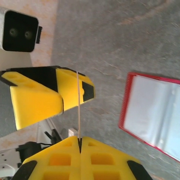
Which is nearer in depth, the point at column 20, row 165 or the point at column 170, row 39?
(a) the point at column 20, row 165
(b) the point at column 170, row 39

(b)

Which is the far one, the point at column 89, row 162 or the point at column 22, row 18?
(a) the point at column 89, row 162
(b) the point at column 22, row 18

(b)

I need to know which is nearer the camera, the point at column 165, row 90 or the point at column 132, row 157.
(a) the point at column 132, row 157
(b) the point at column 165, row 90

(a)

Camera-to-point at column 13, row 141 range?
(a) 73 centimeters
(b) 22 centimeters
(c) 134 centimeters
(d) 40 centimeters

(a)

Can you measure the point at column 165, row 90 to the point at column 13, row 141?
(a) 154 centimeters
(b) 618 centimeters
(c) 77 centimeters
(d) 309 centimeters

(c)

